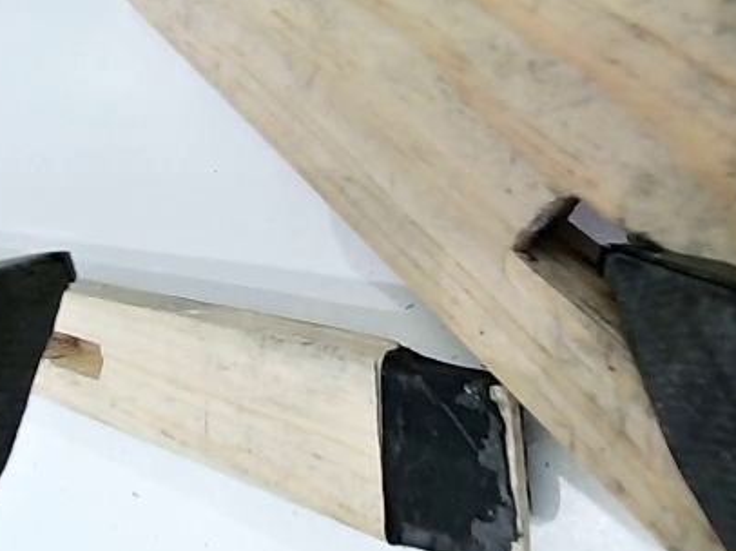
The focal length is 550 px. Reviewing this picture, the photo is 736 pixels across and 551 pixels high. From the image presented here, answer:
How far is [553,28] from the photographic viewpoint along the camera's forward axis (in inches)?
3.59

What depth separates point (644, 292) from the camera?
79mm

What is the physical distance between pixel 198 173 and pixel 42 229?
0.286 feet

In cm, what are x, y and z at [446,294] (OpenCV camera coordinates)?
(1.4, 0.3, 9.8)

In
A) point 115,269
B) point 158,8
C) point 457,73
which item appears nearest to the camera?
point 457,73

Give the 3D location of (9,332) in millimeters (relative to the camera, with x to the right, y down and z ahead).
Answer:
(-52, 8, 82)

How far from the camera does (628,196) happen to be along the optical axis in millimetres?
85

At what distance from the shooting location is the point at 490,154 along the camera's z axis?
0.095 metres

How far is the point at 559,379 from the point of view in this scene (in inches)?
3.51

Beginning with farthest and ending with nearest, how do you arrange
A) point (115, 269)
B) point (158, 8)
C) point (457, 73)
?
point (115, 269)
point (158, 8)
point (457, 73)

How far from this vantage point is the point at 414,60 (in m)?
0.103

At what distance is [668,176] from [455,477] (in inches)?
2.59

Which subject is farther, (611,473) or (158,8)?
(158,8)

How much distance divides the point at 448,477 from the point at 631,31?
0.279ft

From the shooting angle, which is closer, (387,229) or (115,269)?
(387,229)

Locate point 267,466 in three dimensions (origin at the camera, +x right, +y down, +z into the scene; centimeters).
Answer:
(-2.3, 4.4, 12.8)

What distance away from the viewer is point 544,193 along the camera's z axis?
0.297ft

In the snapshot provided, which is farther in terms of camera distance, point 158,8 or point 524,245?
point 158,8

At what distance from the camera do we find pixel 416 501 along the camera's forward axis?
0.110 m

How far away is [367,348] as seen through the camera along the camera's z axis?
0.392ft

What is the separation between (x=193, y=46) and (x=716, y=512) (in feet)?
0.448

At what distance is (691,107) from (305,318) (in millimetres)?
97

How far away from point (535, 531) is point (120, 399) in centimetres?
11.2
